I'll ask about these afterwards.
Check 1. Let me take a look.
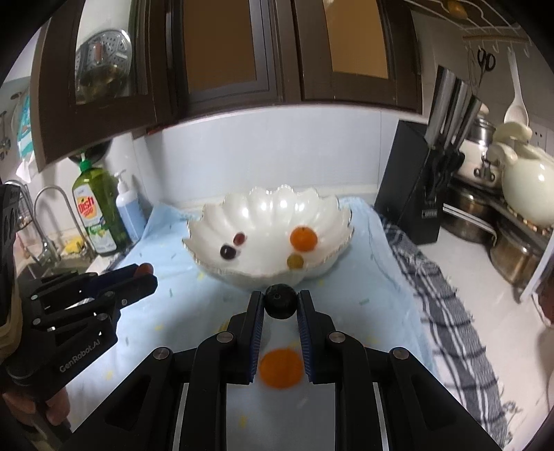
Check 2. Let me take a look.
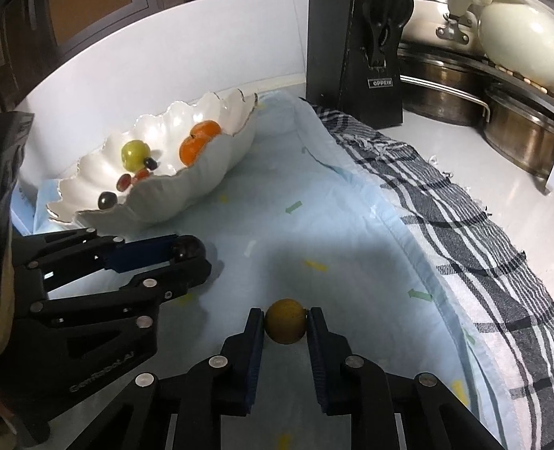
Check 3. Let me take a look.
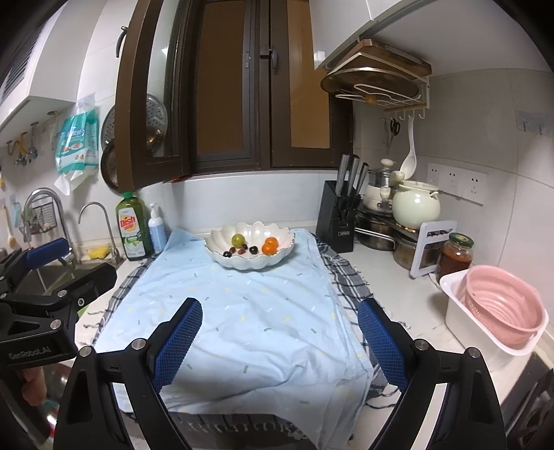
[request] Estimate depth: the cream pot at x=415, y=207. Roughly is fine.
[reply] roughly 503 mm
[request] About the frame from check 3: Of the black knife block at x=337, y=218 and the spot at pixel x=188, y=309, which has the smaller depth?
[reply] the spot at pixel x=188, y=309
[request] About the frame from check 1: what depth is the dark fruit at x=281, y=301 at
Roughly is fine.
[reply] roughly 119 mm
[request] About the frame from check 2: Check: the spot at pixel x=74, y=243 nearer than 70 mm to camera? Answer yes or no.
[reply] no
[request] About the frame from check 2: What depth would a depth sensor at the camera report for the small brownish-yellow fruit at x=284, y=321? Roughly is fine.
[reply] roughly 112 mm
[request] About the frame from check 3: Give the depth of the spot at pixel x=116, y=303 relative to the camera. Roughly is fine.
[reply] roughly 421 mm
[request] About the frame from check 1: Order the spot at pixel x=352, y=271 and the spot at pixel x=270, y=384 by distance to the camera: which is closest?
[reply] the spot at pixel x=270, y=384
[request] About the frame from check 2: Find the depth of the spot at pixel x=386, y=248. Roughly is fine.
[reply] roughly 150 mm
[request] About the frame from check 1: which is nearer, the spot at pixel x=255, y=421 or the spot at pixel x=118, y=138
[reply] the spot at pixel x=255, y=421
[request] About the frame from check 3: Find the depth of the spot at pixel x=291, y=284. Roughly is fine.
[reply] roughly 534 mm
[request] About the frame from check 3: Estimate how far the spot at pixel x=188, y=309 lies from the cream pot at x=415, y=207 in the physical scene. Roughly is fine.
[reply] roughly 599 mm
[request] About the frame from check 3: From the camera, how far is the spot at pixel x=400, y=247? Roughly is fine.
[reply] roughly 600 mm
